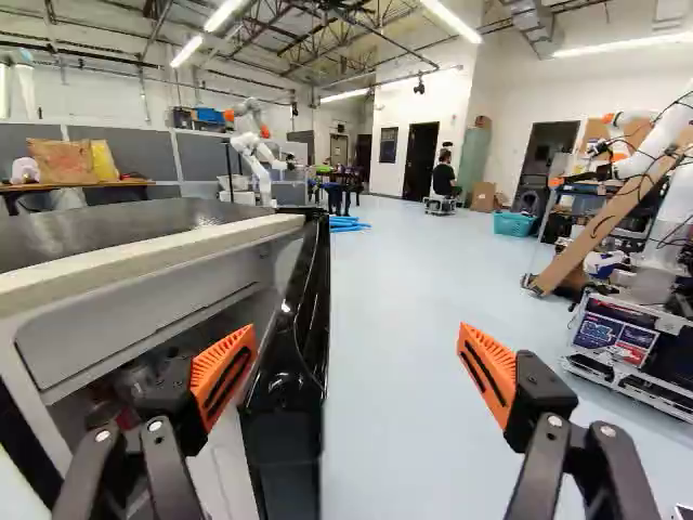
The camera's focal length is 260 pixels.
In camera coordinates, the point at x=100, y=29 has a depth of 424.1 cm.
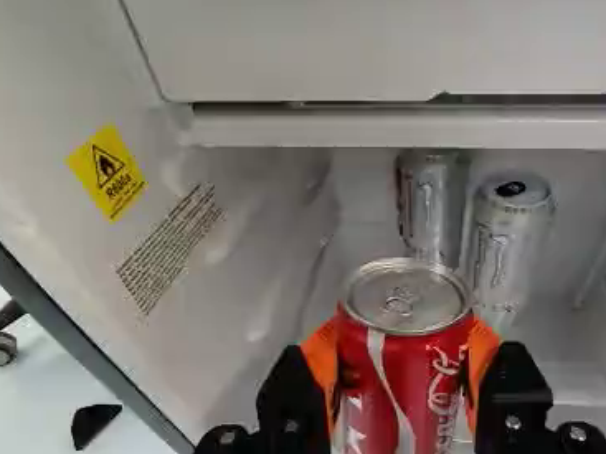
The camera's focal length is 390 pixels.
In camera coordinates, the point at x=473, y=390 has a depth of 13.1 cm.
